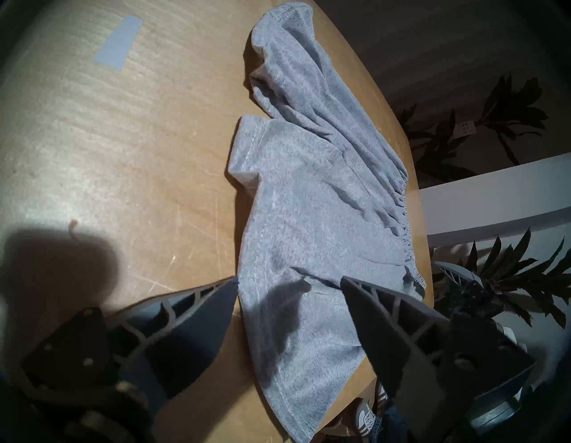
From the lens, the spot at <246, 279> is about 11.6cm away.
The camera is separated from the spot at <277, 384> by 11.8cm.
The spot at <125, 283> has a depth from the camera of 7.8cm.
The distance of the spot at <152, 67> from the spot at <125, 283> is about 10.7cm.
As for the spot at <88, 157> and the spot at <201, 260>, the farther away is the spot at <201, 260>.
